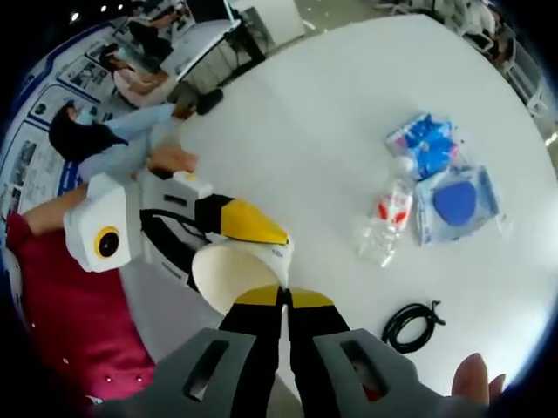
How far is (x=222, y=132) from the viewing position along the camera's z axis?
0.42 m

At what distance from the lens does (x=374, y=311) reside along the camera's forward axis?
0.821 feet

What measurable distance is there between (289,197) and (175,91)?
1480mm

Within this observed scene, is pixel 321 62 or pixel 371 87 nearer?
pixel 371 87

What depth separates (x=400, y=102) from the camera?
0.952ft

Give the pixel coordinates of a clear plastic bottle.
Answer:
[389, 217]

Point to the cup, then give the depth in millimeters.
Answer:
(231,272), 116 millimeters

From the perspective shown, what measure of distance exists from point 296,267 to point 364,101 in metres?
0.36

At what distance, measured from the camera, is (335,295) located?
280 millimetres

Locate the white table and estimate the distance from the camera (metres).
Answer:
[306, 122], 0.352 metres

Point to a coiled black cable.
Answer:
(411, 323)

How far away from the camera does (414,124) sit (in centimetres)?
26.6

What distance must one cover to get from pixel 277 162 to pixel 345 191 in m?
0.14

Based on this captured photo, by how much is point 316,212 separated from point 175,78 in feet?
1.71

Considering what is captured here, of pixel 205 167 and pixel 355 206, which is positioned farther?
pixel 205 167

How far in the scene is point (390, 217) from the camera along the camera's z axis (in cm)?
22.6

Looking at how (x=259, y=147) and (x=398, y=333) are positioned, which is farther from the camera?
(x=259, y=147)

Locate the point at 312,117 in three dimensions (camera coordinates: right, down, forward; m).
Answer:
(0.062, -0.182, 0.350)

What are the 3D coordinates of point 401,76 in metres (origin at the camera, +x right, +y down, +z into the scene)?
(0.286, -0.311, 0.294)

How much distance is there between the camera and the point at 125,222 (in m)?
0.11

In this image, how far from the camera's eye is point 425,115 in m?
0.26
